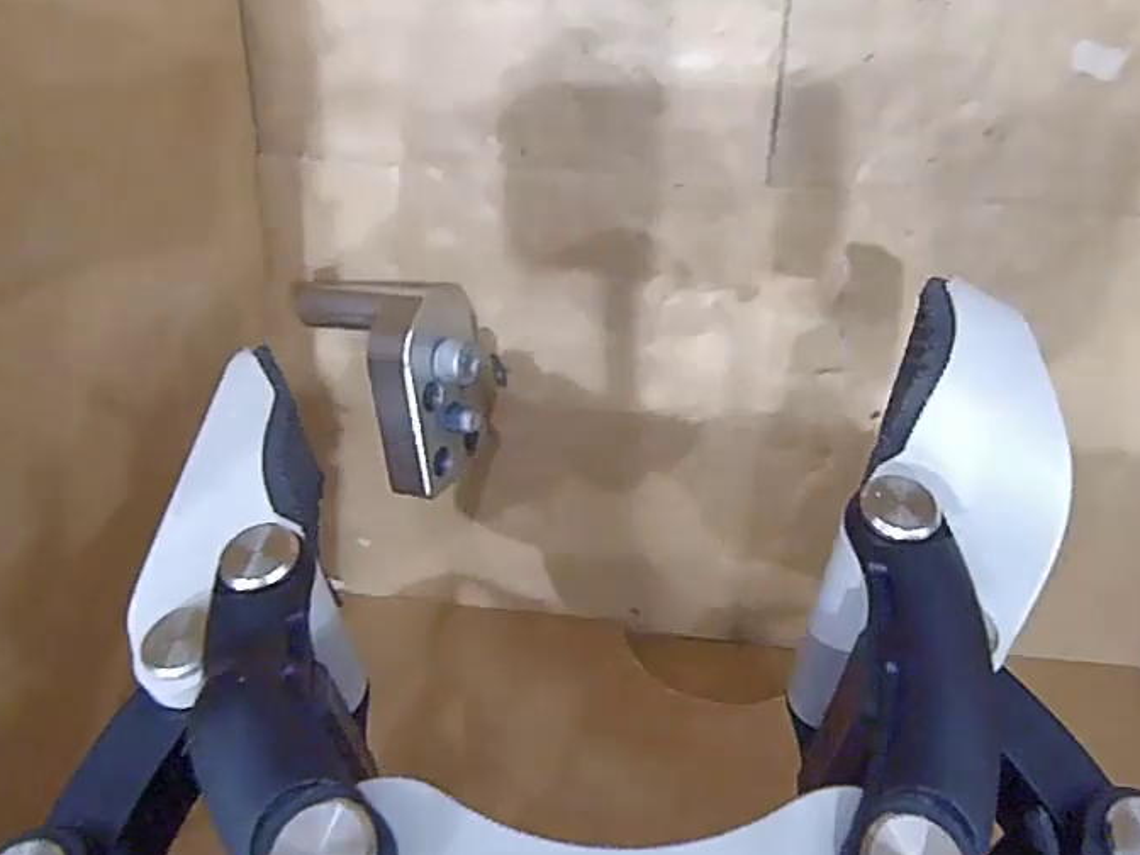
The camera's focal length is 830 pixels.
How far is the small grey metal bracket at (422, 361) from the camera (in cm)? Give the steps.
Actual size ≈ 2.9 cm
Edge pixels: (369, 390), (486, 327)
Apparent size = sqrt((486 - 369)^2 + (390 - 327)^2) = 133 px
Distance = focal length * actual size / apparent size = 830 * 2.9 / 133 = 18.1 cm
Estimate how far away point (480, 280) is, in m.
0.182
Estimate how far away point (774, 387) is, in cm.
18.6
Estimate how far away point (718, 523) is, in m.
0.201
